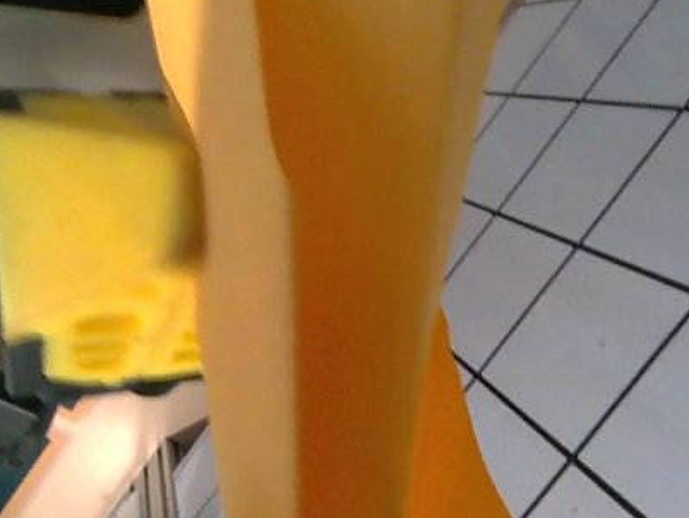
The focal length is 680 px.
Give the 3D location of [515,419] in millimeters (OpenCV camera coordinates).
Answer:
(95, 90, 373)

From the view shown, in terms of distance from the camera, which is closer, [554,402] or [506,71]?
[554,402]

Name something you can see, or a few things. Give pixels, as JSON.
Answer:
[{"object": "paper", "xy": [348, 251]}]

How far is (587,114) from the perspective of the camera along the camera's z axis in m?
0.49

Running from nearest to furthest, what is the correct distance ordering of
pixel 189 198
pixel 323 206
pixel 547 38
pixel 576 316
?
pixel 323 206 → pixel 189 198 → pixel 576 316 → pixel 547 38

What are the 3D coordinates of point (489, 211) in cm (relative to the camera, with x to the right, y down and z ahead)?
(10.9, -3.5, 51.9)

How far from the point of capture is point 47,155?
0.10 m

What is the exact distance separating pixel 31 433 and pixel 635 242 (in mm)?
320

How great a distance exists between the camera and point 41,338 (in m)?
0.10

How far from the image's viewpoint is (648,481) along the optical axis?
0.954ft

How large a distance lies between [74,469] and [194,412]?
0.15 meters

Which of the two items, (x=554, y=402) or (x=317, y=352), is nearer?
(x=317, y=352)

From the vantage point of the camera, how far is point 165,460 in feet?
2.46

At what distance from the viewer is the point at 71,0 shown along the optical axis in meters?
0.16

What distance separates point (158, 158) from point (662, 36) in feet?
1.54

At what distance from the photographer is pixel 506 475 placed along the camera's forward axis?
13.94 inches

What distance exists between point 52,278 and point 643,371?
30.1cm

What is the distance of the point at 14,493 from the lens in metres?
0.75
